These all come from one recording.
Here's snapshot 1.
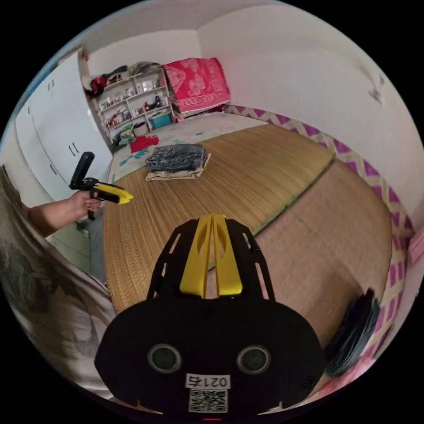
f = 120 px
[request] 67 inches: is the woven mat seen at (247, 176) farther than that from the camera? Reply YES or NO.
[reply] NO
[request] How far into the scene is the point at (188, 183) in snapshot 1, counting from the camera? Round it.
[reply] The range from the camera to the point at (188, 183) in snapshot 1 is 29 inches.
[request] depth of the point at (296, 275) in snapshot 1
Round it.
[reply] The point at (296, 275) in snapshot 1 lies at roughly 15 inches from the camera.
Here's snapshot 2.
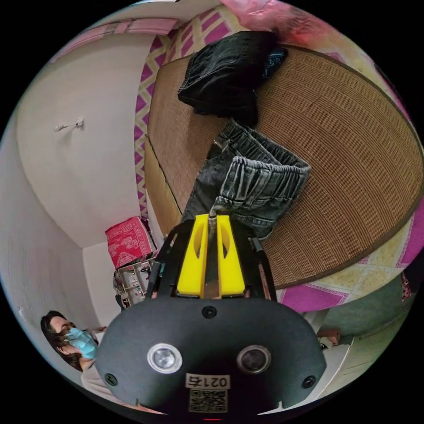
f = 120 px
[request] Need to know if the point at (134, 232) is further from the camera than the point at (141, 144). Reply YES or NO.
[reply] YES
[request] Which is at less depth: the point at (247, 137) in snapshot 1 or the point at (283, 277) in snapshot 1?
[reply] Of the point at (247, 137) in snapshot 1 and the point at (283, 277) in snapshot 1, the lower depth value goes to the point at (283, 277) in snapshot 1.
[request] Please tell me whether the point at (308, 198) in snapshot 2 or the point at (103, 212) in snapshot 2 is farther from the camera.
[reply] Between the point at (308, 198) in snapshot 2 and the point at (103, 212) in snapshot 2, the greater distance from the camera belongs to the point at (103, 212) in snapshot 2.
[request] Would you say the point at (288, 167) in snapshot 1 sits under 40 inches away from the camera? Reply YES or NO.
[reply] YES
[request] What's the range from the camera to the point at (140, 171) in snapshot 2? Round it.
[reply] The point at (140, 171) in snapshot 2 is at a depth of 71 inches.
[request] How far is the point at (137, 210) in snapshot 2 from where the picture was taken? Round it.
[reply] In camera coordinates, the point at (137, 210) in snapshot 2 has a depth of 99 inches.
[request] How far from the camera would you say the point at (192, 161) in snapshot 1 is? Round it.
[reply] The estimated depth of the point at (192, 161) in snapshot 1 from the camera is 31 inches.
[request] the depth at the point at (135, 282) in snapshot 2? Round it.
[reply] The point at (135, 282) in snapshot 2 lies at roughly 96 inches from the camera.
